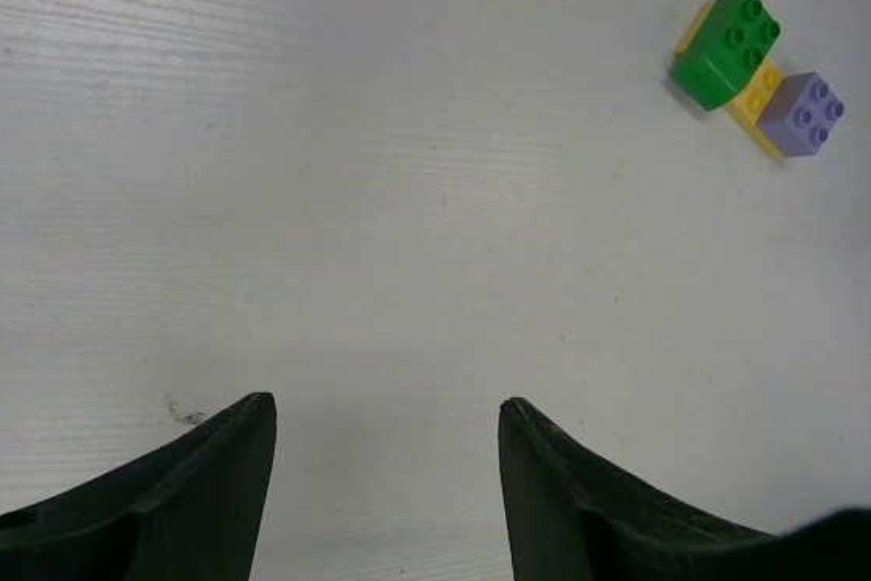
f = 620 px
In the real world, how wide is the green lego seen at (x=727, y=52)?
Answer: My estimate is 34 millimetres.
